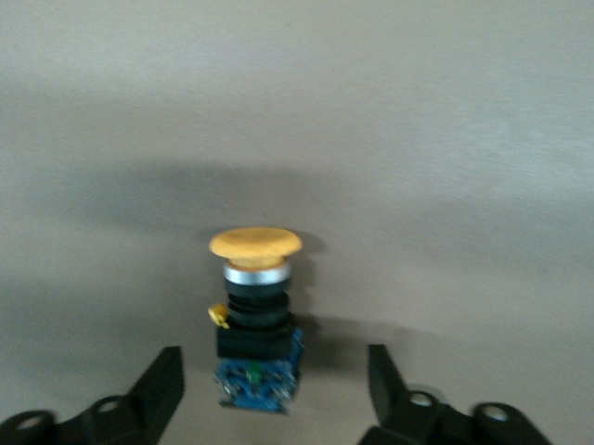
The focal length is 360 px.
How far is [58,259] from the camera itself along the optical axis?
0.637 feet

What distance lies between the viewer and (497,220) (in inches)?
6.34

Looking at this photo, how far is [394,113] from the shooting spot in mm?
161

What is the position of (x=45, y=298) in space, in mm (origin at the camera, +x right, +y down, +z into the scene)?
(-143, 42, 199)

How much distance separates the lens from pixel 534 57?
0.149 meters

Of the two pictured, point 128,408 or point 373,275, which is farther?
point 373,275

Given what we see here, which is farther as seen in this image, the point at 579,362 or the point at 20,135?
the point at 20,135

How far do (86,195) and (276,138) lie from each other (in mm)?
105

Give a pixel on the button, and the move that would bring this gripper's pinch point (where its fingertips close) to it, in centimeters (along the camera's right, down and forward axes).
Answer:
[255,311], offset (-0.8, -2.3, -1.0)

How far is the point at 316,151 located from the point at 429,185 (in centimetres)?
5.4

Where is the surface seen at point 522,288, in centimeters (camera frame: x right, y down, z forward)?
(10.2, 3.0, 16.3)

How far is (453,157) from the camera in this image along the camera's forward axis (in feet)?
0.526

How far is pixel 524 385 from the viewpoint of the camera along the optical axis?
0.169 metres

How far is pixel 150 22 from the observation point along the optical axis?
16.6 cm

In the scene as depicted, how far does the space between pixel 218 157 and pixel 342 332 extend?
105 mm

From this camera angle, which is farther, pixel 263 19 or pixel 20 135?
pixel 20 135

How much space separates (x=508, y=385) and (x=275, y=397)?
11.2 centimetres

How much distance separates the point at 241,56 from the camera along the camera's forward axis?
0.162m
